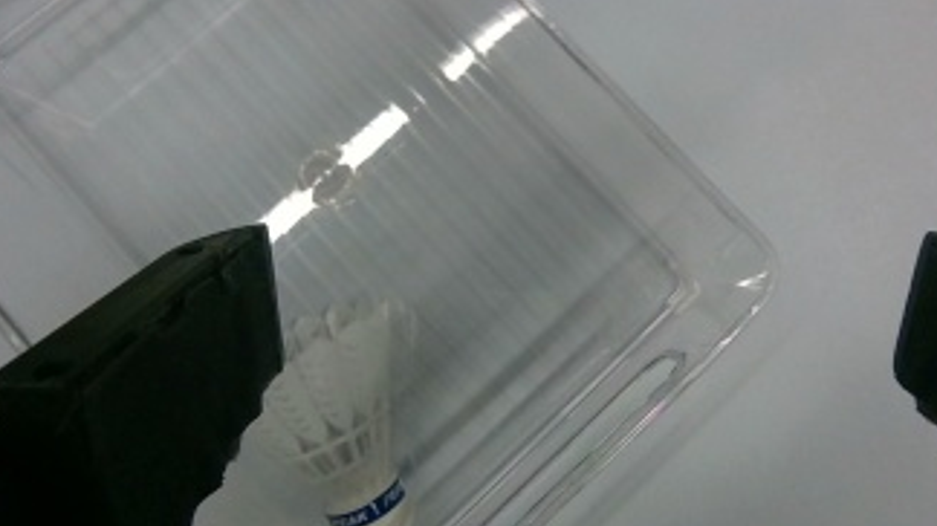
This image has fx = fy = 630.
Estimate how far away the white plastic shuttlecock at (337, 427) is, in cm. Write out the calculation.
Physical size ≈ 4.6 cm
Edge pixels: (258, 427), (388, 427)
Apparent size = 388 − 258 = 130 px
Distance from the camera = focal length × physical size / apparent size = 630 × 4.6 / 130 = 22.3 cm
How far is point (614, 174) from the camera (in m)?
0.243
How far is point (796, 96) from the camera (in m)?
0.250
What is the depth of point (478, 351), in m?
0.233
